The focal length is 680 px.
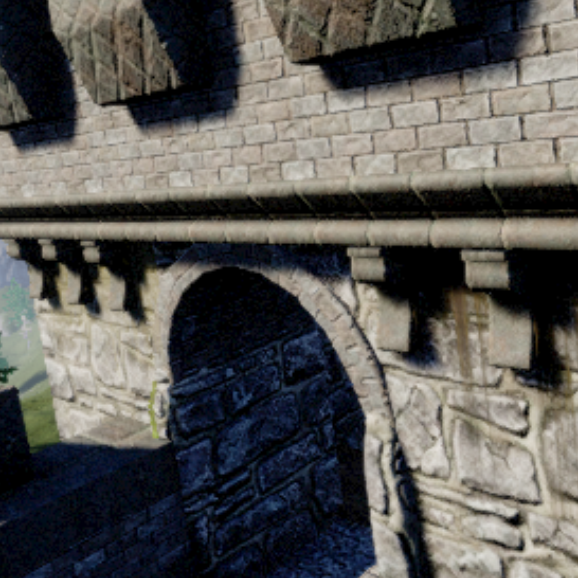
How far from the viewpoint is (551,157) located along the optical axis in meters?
3.43

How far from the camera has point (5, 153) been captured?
8509mm

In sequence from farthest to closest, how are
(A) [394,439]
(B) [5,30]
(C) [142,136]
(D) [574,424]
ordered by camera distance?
1. (B) [5,30]
2. (C) [142,136]
3. (A) [394,439]
4. (D) [574,424]

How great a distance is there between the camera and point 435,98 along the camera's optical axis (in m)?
3.89

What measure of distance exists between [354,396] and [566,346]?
26.8 ft

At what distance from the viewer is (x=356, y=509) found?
9898 mm

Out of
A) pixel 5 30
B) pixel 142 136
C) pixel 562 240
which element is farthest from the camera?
pixel 5 30

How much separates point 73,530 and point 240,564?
222cm

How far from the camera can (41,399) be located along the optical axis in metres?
59.5

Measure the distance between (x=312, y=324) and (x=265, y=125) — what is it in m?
4.46

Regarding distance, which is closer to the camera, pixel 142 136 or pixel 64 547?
pixel 142 136

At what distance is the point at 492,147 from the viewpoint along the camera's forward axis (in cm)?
369

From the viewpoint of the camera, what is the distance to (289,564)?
357 inches

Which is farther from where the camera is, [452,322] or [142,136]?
[142,136]

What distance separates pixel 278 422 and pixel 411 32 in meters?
6.15

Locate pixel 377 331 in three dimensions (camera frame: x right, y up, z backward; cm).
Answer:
(70, -30, -519)

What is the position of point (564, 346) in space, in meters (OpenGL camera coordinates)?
(1.79, -0.37, -4.20)

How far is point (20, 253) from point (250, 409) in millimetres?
3520

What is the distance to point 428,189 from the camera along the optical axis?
4.05 meters

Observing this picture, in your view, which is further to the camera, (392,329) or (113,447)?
(113,447)

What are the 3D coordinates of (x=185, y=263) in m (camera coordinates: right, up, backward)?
(-0.97, 0.30, -7.06)

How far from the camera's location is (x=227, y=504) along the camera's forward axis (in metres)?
8.47

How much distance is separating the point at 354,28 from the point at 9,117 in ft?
15.9
